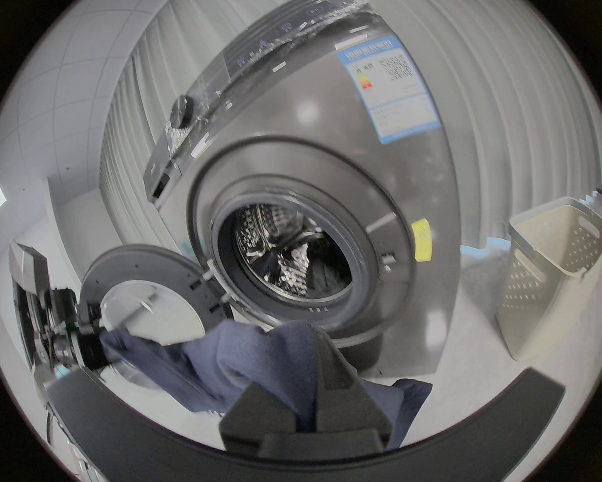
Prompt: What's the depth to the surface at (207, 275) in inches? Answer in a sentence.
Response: Its depth is about 14.4 inches.

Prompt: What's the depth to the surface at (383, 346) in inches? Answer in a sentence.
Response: Its depth is about 11.3 inches.

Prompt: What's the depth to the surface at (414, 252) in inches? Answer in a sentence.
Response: Its depth is about 7.1 inches.

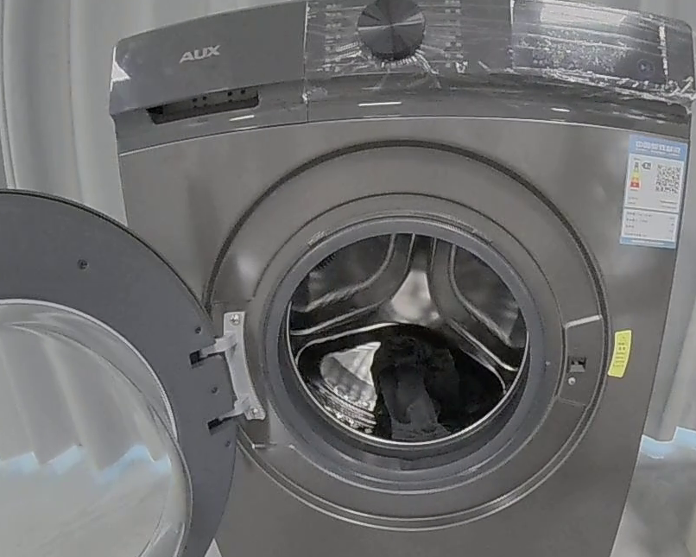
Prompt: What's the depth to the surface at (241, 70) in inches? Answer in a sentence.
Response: Its depth is about 17.2 inches.

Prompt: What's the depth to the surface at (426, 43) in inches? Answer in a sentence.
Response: Its depth is about 16.0 inches.

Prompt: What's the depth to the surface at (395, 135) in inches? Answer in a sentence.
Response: Its depth is about 17.0 inches.

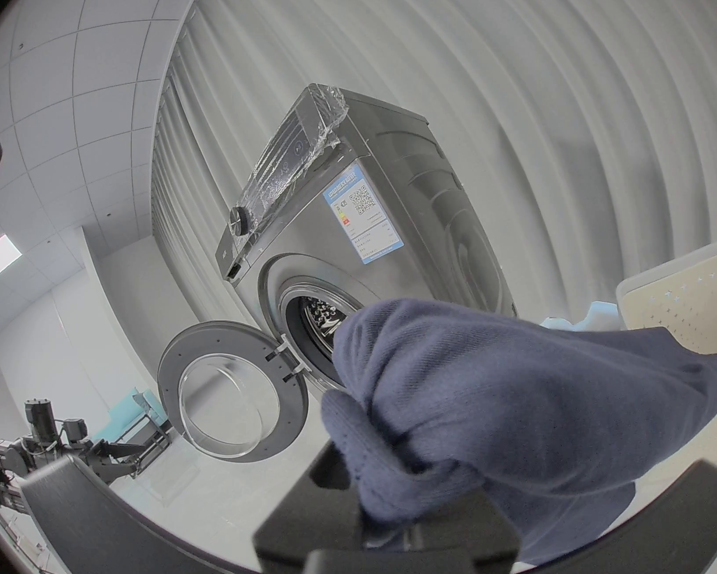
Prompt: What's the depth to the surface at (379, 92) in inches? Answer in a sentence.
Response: Its depth is about 25.3 inches.

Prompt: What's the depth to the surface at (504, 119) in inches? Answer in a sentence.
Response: Its depth is about 18.4 inches.

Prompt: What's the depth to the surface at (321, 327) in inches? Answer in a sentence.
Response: Its depth is about 25.4 inches.

